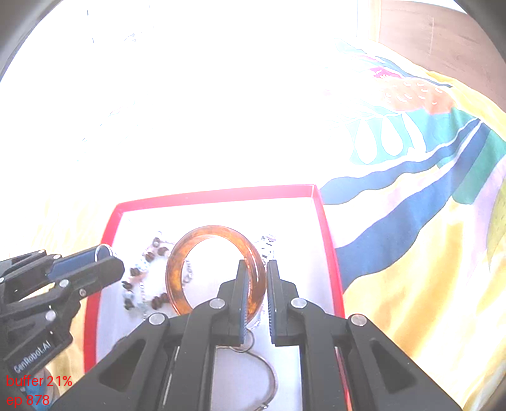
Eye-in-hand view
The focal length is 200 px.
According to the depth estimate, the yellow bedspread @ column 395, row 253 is 138 millimetres from the camera.
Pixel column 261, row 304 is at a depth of 106 millimetres.
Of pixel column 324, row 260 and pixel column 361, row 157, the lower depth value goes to pixel column 324, row 260.
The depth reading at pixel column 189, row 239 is 133 millimetres.
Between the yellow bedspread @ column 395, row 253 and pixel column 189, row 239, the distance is 171 millimetres.
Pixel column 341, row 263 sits 150 millimetres from the camera.
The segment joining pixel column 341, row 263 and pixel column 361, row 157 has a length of 145 millimetres.
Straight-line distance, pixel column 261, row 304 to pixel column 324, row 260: 59 millimetres.
